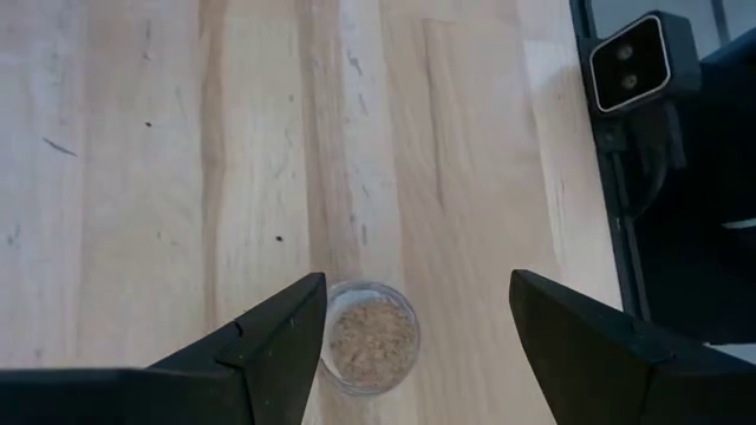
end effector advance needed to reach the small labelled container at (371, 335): 11 millimetres
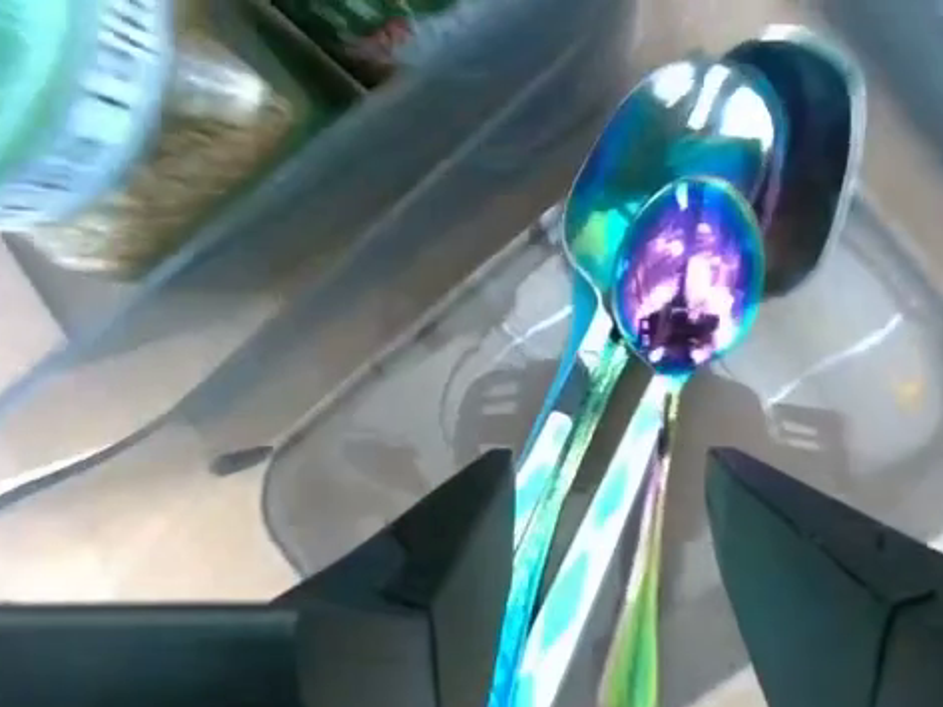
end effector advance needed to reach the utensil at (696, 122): 31 millimetres
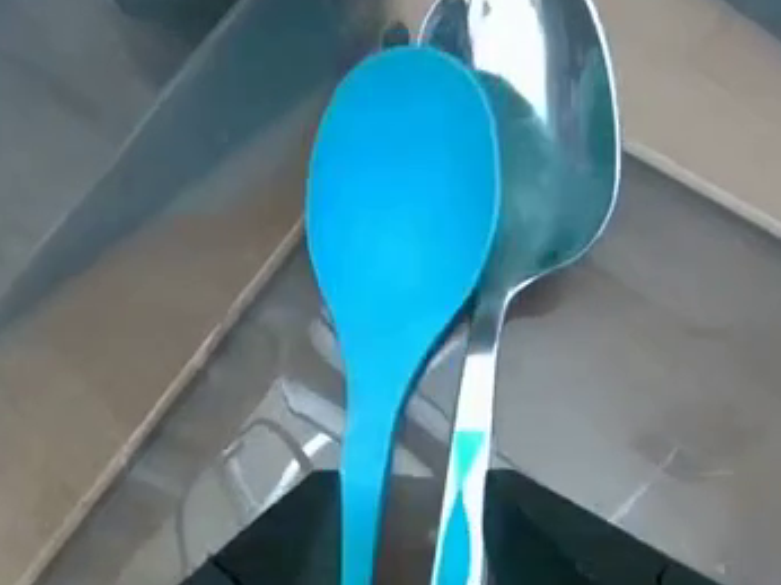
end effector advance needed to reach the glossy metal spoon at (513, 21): 52 millimetres
